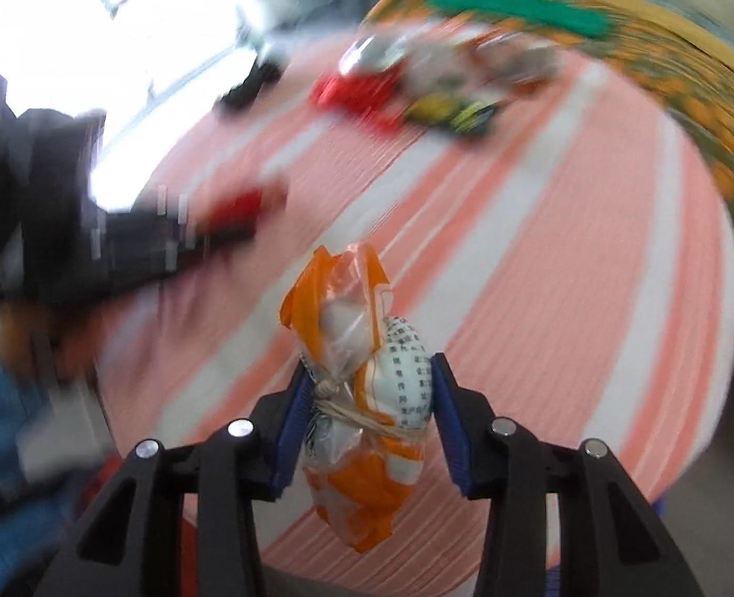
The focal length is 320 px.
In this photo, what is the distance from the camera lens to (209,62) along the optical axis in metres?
2.17

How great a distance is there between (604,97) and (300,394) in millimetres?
394

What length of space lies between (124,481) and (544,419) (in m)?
0.16

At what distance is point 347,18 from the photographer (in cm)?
157.3

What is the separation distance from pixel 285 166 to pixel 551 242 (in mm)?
213

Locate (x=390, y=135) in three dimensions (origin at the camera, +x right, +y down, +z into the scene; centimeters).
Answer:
(2.0, -13.3, 23.9)

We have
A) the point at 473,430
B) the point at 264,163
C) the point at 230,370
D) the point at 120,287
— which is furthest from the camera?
the point at 264,163

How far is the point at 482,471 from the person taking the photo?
6.4 centimetres

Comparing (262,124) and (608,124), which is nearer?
(608,124)

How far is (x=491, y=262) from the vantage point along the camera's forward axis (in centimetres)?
16.9

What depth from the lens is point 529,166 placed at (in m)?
0.20

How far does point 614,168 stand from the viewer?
0.592 feet

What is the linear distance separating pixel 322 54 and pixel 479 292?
1.434 feet

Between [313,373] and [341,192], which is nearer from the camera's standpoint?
[313,373]

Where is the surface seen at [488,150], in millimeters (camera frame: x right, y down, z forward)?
(91, -111, 211)

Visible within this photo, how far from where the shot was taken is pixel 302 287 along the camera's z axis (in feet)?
0.35

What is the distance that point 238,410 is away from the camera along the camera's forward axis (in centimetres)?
16.0
